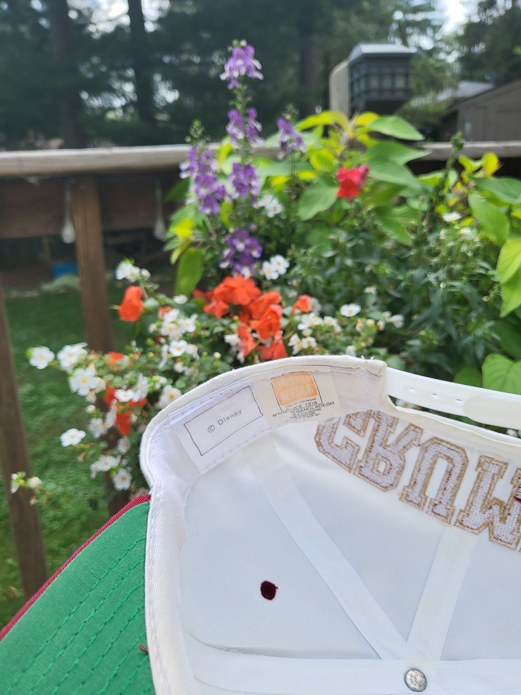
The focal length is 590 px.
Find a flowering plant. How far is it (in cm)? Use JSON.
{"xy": [190, 359], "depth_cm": 54.9}
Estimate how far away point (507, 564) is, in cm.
37.7
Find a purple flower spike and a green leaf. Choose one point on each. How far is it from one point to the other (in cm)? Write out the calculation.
Purple flower spike: at (204, 179), depth ~ 62.2 cm
Green leaf: at (394, 152), depth ~ 67.8 cm
Gap across the image ~ 21.9 cm
Depth gap = 67.8 - 62.2 = 5.6 cm
Straight-line distance = sqrt(gap across the image**2 + depth gap**2) = sqrt(21.9**2 + 5.6**2) = 22.6 cm
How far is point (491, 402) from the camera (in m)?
0.34
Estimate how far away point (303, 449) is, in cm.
39.5
